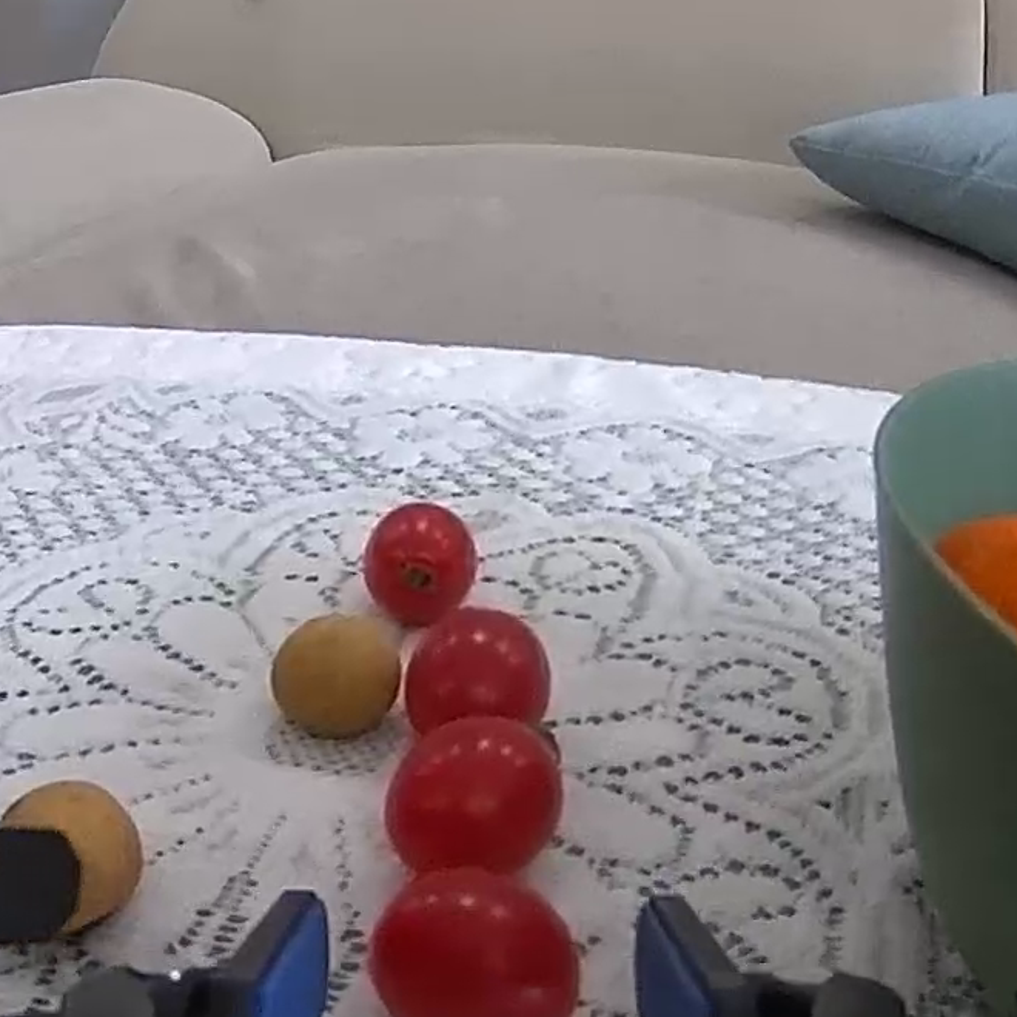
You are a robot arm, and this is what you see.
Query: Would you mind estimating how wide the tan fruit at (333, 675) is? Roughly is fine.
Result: About 0.03 m
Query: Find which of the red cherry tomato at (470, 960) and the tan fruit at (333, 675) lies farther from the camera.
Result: The tan fruit
